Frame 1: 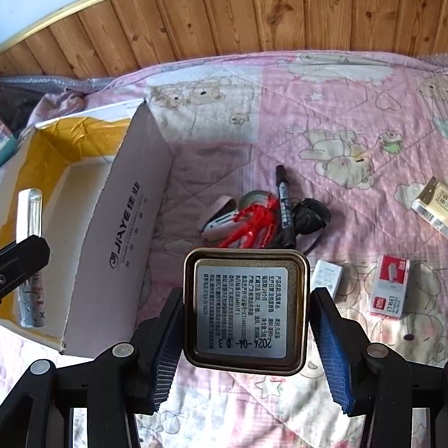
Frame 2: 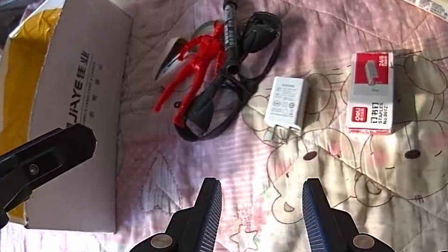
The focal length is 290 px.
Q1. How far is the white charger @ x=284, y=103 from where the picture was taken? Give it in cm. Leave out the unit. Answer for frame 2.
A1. 24.7

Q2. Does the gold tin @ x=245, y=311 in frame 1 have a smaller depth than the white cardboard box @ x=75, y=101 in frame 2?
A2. yes

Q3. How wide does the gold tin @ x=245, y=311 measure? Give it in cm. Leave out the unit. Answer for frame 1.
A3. 4.5

